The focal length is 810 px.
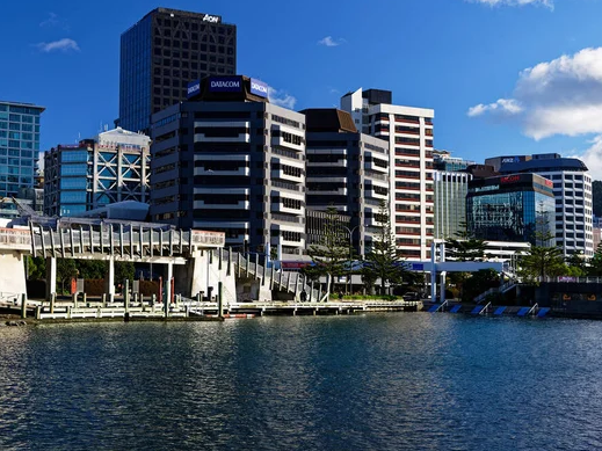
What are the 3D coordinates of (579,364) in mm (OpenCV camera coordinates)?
(21947, 10978, 63734)

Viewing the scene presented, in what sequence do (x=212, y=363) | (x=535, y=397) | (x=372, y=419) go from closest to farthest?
(x=372, y=419), (x=535, y=397), (x=212, y=363)

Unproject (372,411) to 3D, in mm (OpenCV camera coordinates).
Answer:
(3744, 9667, 42070)

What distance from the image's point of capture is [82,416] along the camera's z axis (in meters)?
39.0

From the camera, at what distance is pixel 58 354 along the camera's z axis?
60.6m

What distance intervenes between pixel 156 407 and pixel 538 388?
2418cm

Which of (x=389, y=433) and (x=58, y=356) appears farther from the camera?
(x=58, y=356)

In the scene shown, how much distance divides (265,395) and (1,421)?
47.7ft

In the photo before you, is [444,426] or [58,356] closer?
[444,426]

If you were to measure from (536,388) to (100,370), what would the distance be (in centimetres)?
2823

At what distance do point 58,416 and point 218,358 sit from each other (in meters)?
23.6

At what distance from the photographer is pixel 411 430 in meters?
37.6

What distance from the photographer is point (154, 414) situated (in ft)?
132

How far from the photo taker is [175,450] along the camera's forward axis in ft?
109

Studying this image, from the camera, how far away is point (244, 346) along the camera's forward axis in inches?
2829

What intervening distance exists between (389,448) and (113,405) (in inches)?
614

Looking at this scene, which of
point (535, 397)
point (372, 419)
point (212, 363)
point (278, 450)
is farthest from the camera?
point (212, 363)

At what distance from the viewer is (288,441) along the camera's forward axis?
115 ft

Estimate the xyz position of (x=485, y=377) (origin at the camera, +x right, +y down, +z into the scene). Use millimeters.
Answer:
(12670, 10444, 55527)

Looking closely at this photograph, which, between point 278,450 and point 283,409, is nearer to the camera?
point 278,450

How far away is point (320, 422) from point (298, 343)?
36737 mm

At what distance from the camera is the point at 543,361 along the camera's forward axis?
65.8 meters

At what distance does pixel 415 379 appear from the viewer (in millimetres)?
53735
